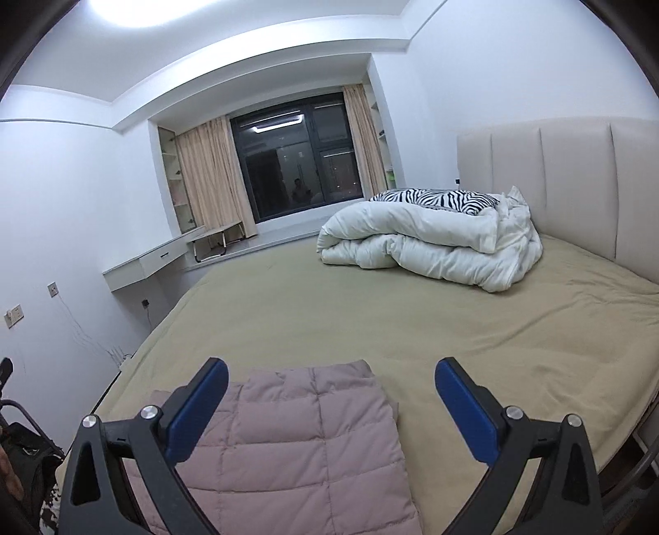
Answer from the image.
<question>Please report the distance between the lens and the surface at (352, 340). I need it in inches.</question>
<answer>23.8 inches</answer>
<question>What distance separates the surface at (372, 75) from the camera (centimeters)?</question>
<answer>212.9 centimeters</answer>
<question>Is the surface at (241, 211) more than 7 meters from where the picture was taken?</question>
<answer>no</answer>
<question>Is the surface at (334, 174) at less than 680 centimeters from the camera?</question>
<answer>yes</answer>
